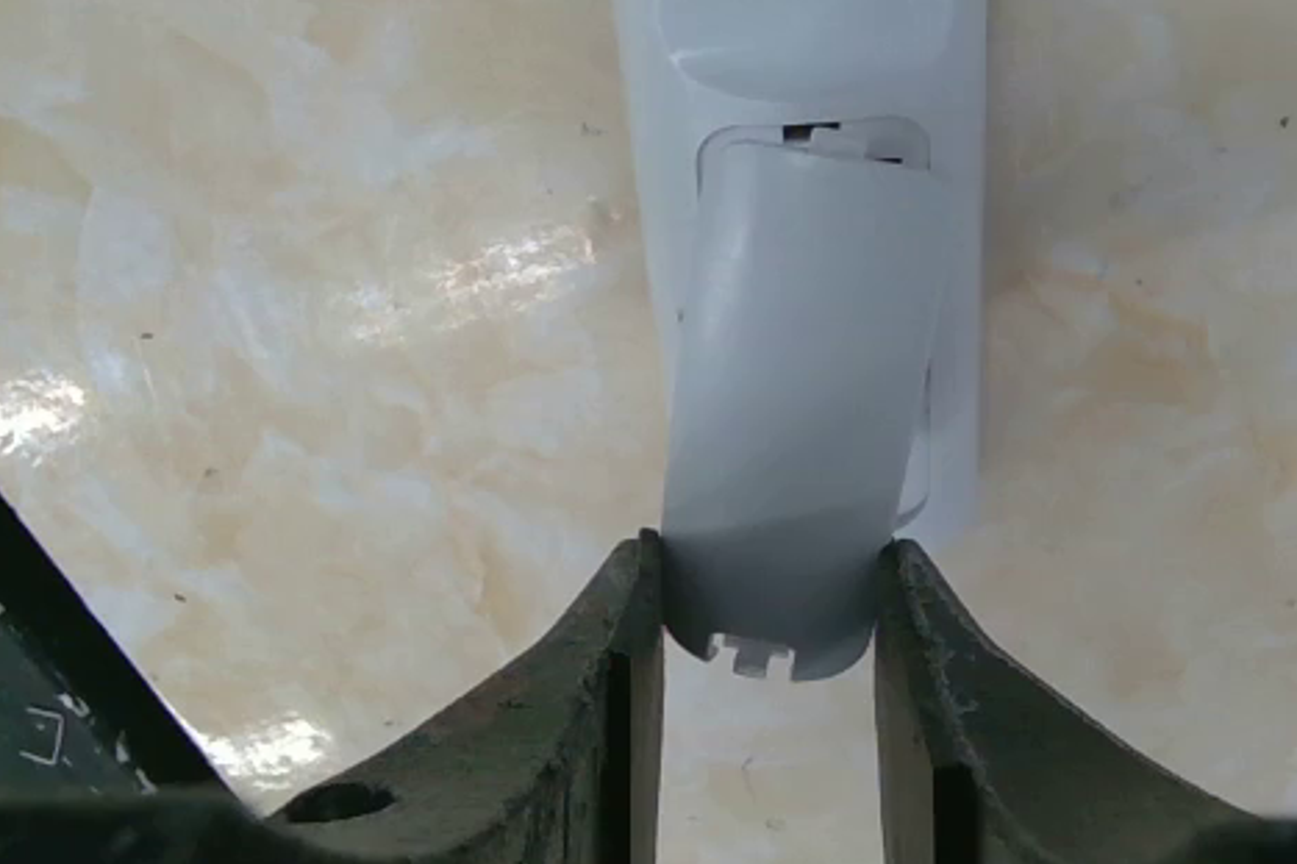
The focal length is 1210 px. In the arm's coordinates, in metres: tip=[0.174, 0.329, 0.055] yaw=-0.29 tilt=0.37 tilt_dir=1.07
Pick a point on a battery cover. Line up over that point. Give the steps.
Battery cover: pixel (798, 423)
Going straight down, the gripper lands at: (777, 565)
Gap right in the picture: about 0.001 m
Gap up in the picture: about 0.024 m
Picture right, in the arm's axes = (cos(yaw), sin(yaw)) = (cos(-0.29), sin(-0.29)) = (0.958, -0.286)
Picture up, in the arm's axes = (-sin(yaw), cos(yaw)) = (0.286, 0.958)
Move = gap right * picture right + gap up * picture up = 0.001 * (0.958, -0.286) + 0.024 * (0.286, 0.958) = (0.008, 0.023) m
Goal = tip + move = (0.174, 0.329) + (0.008, 0.023) = (0.182, 0.352) m
Distance to move = sqrt(0.008^2 + 0.023^2) = 0.024 m
Lined up before moving (within 0.02 m)? 0.024 >= 0.02, so no
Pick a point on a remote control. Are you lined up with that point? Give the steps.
Remote control: pixel (820, 4)
Going straight down, the gripper lands at: (777, 565)
Gap right in the picture: about 0.006 m
Gap up in the picture: about 0.064 m
Picture right, in the arm's axes = (cos(yaw), sin(yaw)) = (cos(-0.29), sin(-0.29)) = (0.958, -0.286)
Picture up, in the arm's axes = (-sin(yaw), cos(yaw)) = (0.286, 0.958)
Move = gap right * picture right + gap up * picture up = 0.006 * (0.958, -0.286) + 0.064 * (0.286, 0.958) = (0.024, 0.060) m
Goal = tip + move = (0.174, 0.329) + (0.024, 0.060) = (0.198, 0.389) m
Distance to move = sqrt(0.024^2 + 0.060^2) = 0.065 m
Lined up (within 0.02 m)? 0.065 >= 0.02, so no
